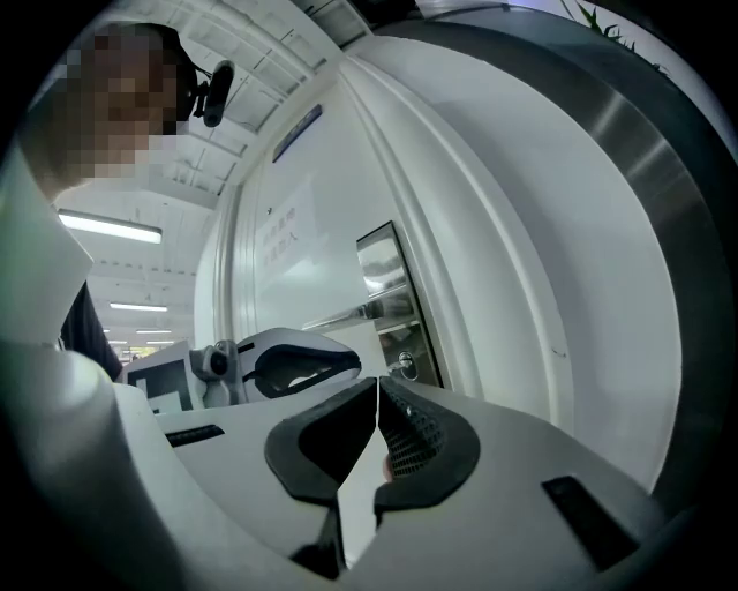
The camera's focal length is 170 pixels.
the point at 307,150 range from camera	0.411 meters
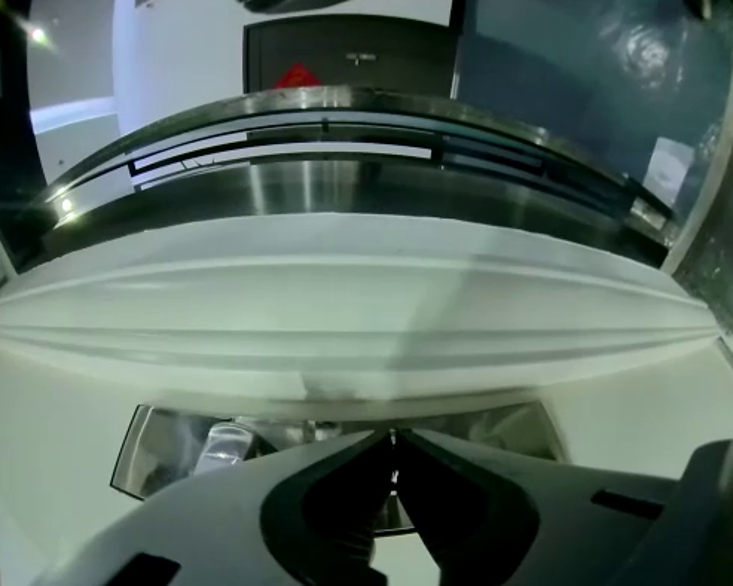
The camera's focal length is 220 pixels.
the point at 411,412 range from camera	0.125 meters
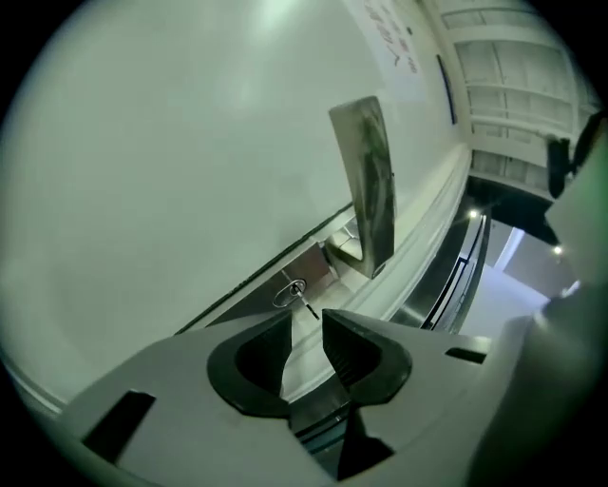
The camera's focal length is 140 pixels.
the point at 226,303 range from camera	0.106 meters
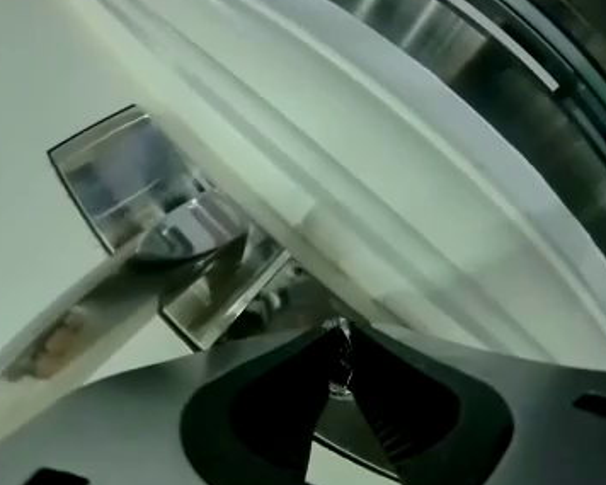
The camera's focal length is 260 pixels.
the lock plate seen at 131,179 range from camera	0.126 meters
